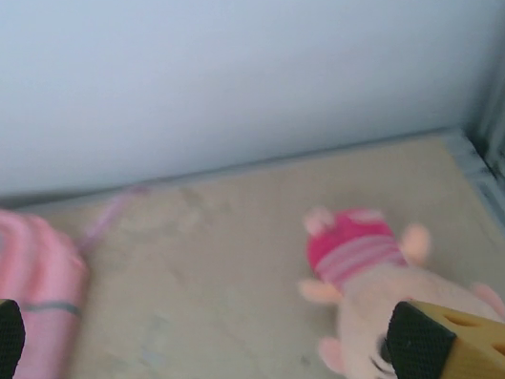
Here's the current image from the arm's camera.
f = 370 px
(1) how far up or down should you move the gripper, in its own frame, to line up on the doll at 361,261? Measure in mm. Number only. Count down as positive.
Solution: 134
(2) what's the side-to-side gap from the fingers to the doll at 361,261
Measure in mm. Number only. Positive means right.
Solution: 136
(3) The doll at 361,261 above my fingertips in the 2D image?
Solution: yes
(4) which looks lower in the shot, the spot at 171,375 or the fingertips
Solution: the spot at 171,375
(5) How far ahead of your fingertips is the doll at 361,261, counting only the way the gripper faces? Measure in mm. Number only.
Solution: 198
